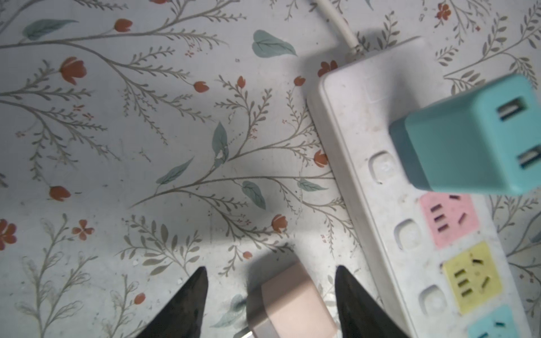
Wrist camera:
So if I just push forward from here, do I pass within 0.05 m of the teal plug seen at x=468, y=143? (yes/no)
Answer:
No
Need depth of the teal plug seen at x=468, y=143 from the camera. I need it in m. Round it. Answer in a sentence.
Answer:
In camera coordinates, the teal plug seen at x=468, y=143 has a depth of 0.07 m.
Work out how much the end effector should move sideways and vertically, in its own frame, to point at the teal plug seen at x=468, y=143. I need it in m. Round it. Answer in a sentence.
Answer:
To center the teal plug seen at x=468, y=143 on the tool axis, the gripper moves 0.08 m right and 0.06 m up.
